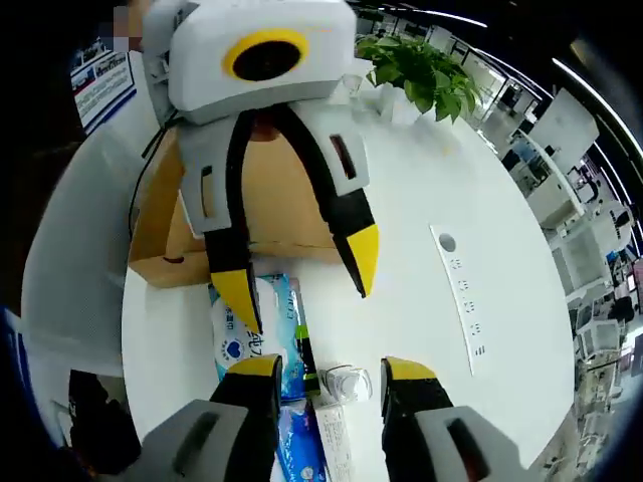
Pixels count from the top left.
The distance from the camera to the spot at pixel column 261, row 83 is 6.2 centimeters.
The distance from the camera to the spot at pixel column 434, row 170 is 45.9 centimeters.
The distance from the camera to the spot at pixel column 481, row 183 is 49.4 centimeters.
The distance from the camera to the spot at pixel column 355, row 177 is 10.8 centimeters.
The distance from the camera to the spot at pixel column 356, row 100 is 57.6 centimeters.
The distance from the camera to the spot at pixel column 390, row 119 is 53.3 centimeters.
